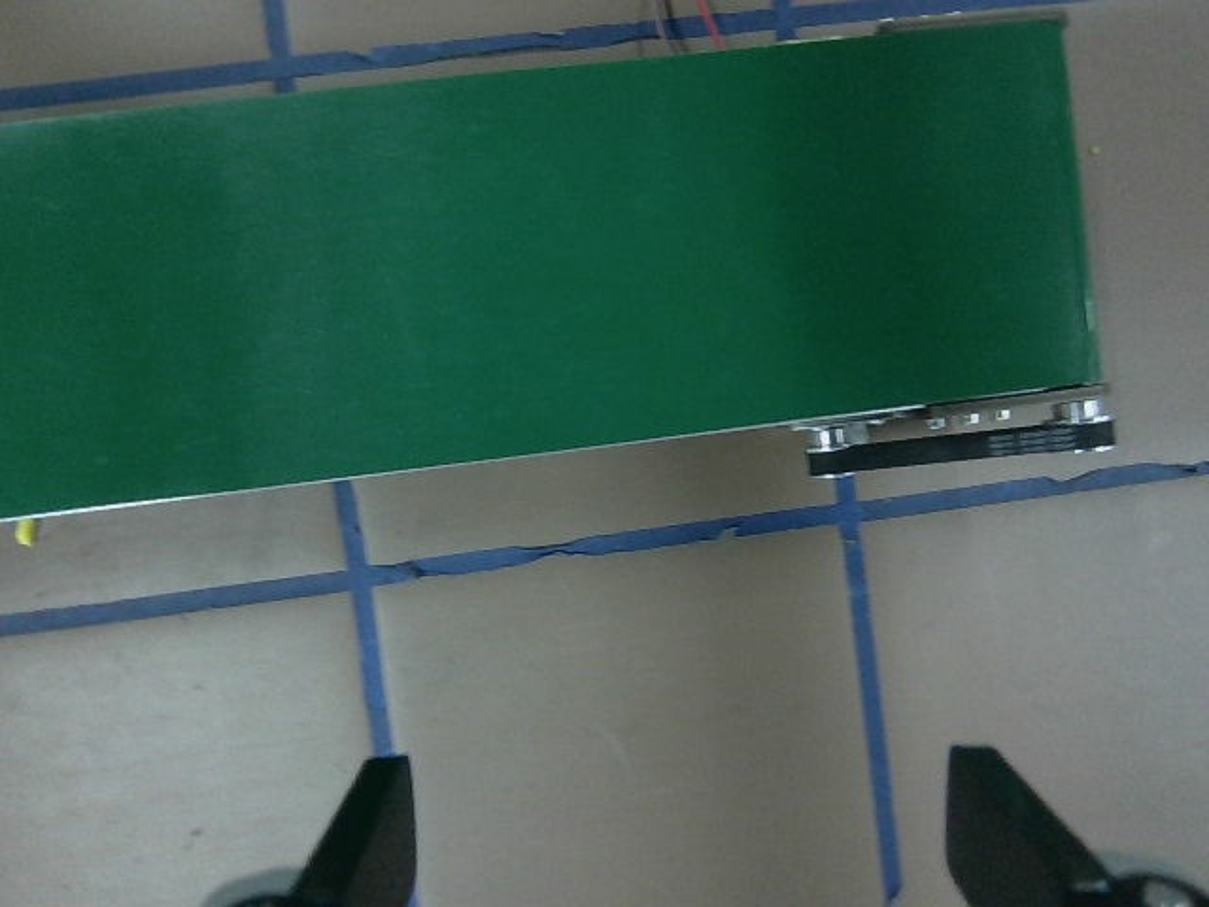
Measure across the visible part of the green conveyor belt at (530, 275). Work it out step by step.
Actual size ≈ 14.8 cm
Endpoints: (509, 73), (550, 451)
Apparent size = √((550 - 509)² + (451 - 73)²) = 380 px
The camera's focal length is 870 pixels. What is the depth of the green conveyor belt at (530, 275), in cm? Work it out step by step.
Distance from the camera = focal length · actual size / apparent size = 870 · 14.8 / 380 = 33.9 cm
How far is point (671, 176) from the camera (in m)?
0.349
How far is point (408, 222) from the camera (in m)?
0.343
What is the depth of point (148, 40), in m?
0.397
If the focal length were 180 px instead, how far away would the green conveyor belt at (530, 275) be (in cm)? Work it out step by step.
Distance from the camera = focal length · actual size / apparent size = 180 · 14.8 / 380 = 7.0 cm
